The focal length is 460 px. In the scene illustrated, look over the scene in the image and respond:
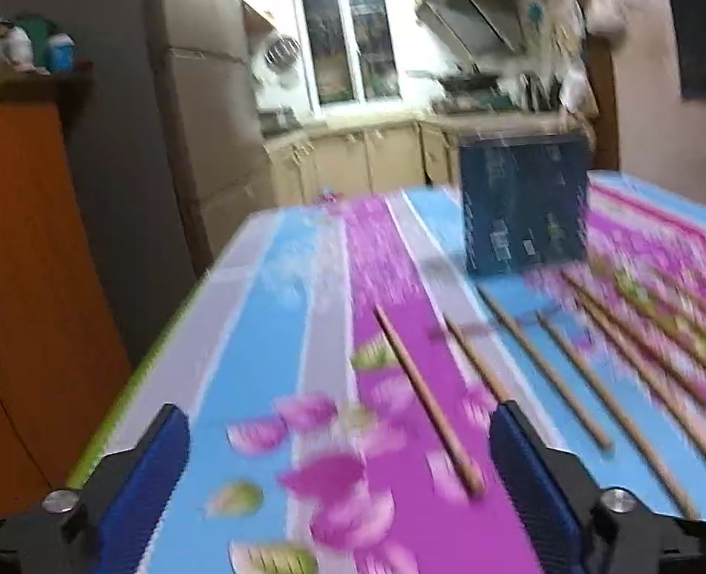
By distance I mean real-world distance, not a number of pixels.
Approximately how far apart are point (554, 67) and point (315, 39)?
229.9 cm

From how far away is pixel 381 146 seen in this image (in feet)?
10.587

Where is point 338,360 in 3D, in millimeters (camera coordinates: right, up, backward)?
(-11, -58, -359)

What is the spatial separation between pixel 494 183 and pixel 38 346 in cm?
80.0

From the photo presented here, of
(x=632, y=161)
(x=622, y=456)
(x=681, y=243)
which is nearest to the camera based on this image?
(x=622, y=456)

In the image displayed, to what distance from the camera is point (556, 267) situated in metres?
0.457

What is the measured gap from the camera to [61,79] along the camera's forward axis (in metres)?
0.739

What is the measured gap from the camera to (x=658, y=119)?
145.3cm

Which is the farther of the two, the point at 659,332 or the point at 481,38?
the point at 481,38

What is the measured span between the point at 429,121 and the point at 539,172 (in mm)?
2241

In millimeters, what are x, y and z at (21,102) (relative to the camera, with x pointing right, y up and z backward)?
(-642, 360, -664)

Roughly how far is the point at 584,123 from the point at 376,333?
1.613 metres

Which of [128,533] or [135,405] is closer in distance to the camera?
[128,533]

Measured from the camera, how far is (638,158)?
1511 millimetres

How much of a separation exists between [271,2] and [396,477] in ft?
12.451

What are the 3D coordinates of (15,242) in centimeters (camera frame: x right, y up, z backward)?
(-60.7, 7.9, -65.7)

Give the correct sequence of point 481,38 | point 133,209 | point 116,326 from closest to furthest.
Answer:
point 133,209, point 116,326, point 481,38

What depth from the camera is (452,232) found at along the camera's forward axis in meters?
0.618

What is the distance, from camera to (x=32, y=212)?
70.8cm

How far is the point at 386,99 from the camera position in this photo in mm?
3660

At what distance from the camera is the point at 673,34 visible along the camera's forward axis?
1319 millimetres

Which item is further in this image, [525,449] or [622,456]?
[622,456]

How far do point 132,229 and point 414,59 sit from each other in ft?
10.415
